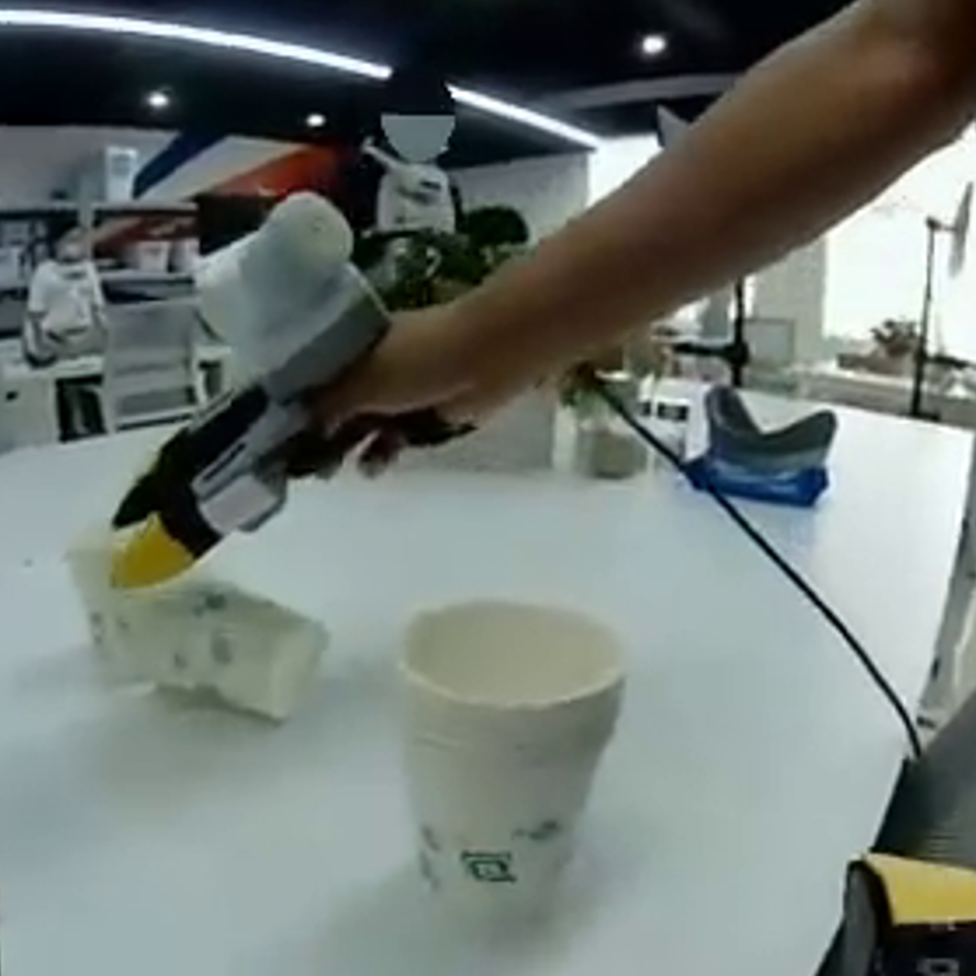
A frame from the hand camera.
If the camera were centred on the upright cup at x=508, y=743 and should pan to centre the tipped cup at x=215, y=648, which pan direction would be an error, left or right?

right

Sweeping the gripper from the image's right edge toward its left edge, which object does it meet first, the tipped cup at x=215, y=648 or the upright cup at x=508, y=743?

the upright cup

